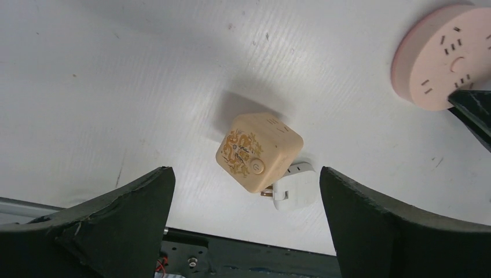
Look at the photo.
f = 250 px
Prompt: how far is the cube located at (258, 151) away from the gripper tips
I need it in centimetres.
Response: 6.7

Prompt: how far is the plug located at (295, 187) away from the gripper tips
I need it in centimetres.
Response: 18.0

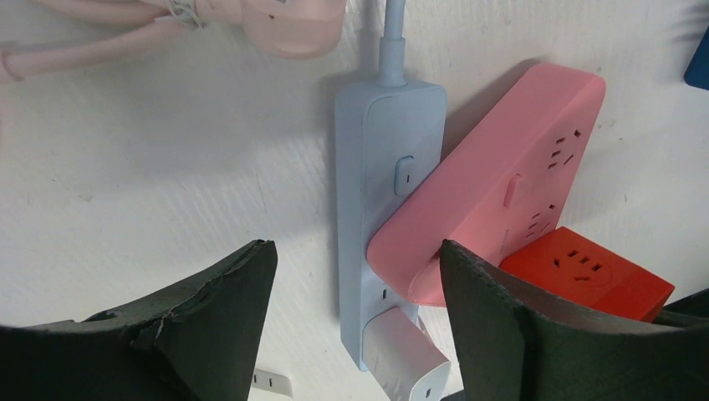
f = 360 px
Prompt: how far is the pale blue power strip located at (389, 192) away from the gripper tips
I need it in centimetres.
Response: 2.8

Prompt: how far is the white charger plug located at (410, 355) away from the gripper tips
I need it in centimetres.
Response: 6.5

